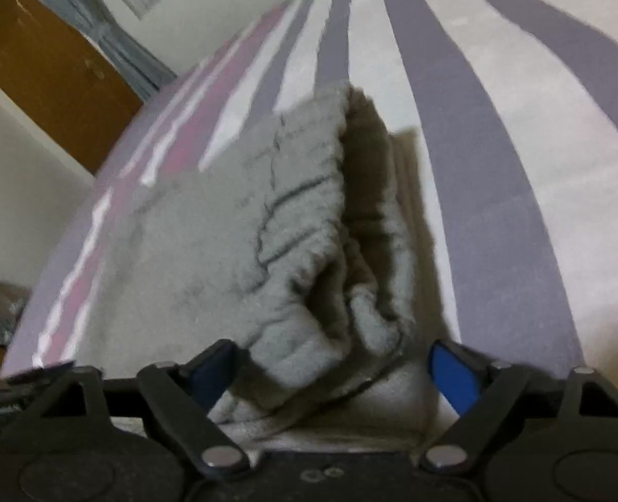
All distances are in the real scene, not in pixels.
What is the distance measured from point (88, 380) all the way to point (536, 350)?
132 millimetres

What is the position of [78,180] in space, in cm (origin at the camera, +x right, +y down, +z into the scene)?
(-154.9, -47.4, 215.0)

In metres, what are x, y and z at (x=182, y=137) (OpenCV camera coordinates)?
(-0.197, -0.175, 0.539)

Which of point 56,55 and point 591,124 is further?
point 56,55

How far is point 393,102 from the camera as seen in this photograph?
0.239m

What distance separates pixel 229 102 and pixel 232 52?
0.417 metres

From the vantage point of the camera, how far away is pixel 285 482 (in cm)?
5.0

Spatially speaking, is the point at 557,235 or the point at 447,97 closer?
the point at 557,235

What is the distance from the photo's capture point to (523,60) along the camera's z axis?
0.188 m

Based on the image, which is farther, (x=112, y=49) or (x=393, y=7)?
(x=112, y=49)

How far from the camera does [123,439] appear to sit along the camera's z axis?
2.22 inches

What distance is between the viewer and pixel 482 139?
0.172m

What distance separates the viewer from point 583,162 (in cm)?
12.8

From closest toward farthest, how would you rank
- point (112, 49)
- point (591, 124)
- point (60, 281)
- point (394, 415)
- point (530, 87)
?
point (394, 415), point (591, 124), point (530, 87), point (60, 281), point (112, 49)

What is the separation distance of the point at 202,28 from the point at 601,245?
1.964 metres

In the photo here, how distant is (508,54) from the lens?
200 millimetres

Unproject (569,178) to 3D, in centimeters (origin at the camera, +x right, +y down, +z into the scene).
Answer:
(11.0, -3.2, 13.0)

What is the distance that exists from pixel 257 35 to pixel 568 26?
739 millimetres

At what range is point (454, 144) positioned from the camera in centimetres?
18.2

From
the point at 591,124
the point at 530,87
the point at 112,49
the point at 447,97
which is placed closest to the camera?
the point at 591,124

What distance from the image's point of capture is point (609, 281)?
0.324 feet

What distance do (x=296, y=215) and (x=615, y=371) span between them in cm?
13.3

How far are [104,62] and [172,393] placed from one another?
7.139 feet
